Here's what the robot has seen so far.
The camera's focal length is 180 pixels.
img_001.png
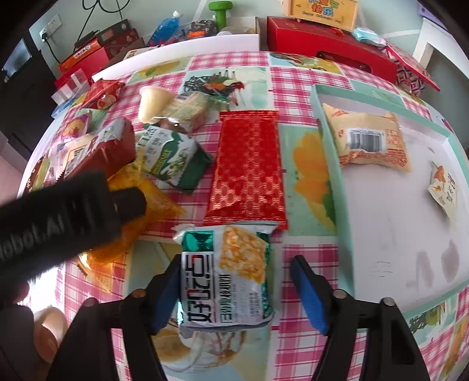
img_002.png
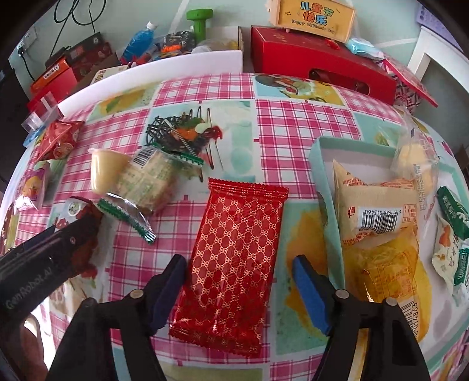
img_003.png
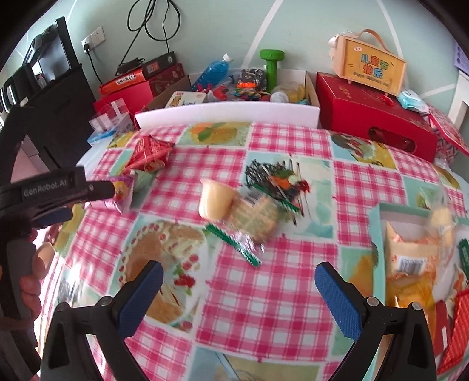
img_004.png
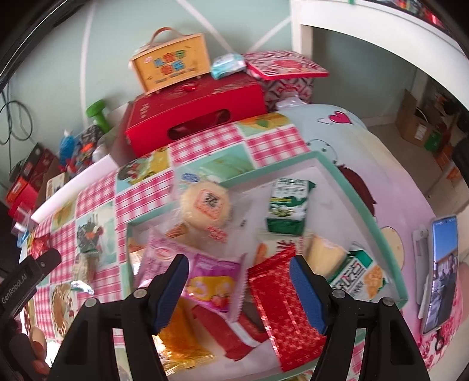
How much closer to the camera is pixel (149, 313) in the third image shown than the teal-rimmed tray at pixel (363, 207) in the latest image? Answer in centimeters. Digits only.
3.8
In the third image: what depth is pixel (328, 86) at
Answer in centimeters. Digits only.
35.3
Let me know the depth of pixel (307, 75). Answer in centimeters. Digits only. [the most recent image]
37.8
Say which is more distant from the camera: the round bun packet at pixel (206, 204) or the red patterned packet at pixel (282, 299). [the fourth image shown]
round bun packet
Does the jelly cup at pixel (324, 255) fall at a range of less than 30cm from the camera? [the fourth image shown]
yes
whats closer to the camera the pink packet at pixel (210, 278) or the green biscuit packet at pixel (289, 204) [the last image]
pink packet
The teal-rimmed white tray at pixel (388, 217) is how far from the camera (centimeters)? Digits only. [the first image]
12.3
